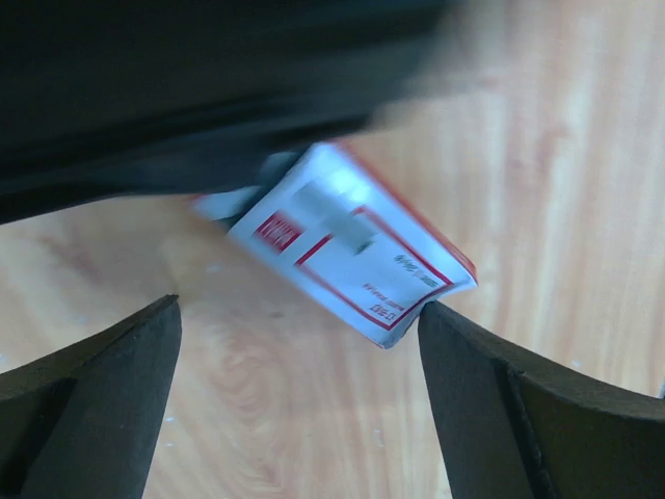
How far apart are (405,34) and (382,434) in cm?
15.7

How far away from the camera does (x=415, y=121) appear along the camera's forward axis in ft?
0.393

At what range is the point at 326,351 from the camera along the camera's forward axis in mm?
165

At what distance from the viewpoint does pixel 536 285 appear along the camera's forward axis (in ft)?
0.505

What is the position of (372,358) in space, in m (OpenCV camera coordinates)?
(0.015, 0.040, 0.168)

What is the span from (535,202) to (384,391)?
0.299ft

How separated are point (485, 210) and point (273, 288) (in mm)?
70

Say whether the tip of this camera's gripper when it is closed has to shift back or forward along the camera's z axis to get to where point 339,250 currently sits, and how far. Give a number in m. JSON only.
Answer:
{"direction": "back", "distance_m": 0.023}

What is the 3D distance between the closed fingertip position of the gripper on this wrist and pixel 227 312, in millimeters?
25

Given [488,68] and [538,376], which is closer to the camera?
[538,376]

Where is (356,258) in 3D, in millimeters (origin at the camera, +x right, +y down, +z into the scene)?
(7, 3, 128)

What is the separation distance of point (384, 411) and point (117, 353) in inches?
4.84

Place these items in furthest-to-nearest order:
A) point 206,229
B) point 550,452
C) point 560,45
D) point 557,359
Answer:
1. point 557,359
2. point 206,229
3. point 560,45
4. point 550,452

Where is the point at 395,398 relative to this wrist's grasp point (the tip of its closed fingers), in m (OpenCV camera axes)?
(0.037, 0.041, 0.034)

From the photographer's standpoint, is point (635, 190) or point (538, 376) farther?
point (635, 190)

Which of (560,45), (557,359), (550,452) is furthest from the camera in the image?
(557,359)

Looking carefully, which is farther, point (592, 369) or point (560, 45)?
point (592, 369)

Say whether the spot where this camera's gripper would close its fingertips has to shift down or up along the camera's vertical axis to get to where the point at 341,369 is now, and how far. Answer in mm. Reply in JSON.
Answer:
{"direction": "down", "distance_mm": 27}

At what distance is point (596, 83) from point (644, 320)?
9.4 cm

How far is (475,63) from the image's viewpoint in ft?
0.371

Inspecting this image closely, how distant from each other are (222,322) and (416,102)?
0.094 m

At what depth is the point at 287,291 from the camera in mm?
148

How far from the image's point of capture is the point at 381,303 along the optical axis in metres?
0.138

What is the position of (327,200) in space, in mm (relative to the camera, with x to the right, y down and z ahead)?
(-1, -13, 117)

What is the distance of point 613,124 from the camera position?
125 mm

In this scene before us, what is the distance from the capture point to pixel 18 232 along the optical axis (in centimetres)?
12.9

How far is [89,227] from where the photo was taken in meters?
0.130
